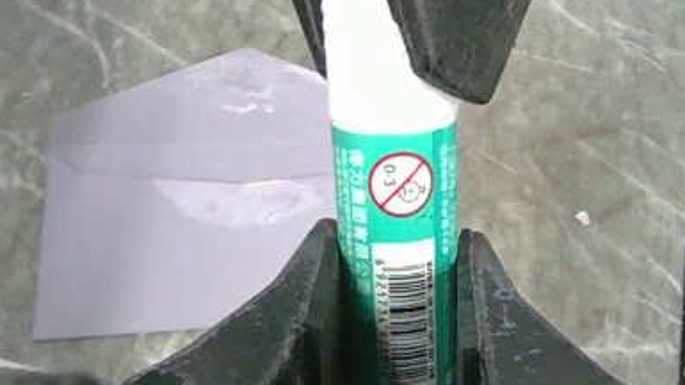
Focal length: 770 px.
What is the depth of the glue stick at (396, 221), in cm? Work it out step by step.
Real size ≈ 1.8 cm
Endpoints: (339, 225), (456, 217)
Apparent size = √((456 - 339)² + (225 - 217)²) = 117 px
Depth = focal length × real size / apparent size = 770 × 1.8 / 117 = 11.8 cm
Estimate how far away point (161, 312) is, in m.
0.411
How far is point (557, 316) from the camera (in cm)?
46.5
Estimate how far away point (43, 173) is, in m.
0.432
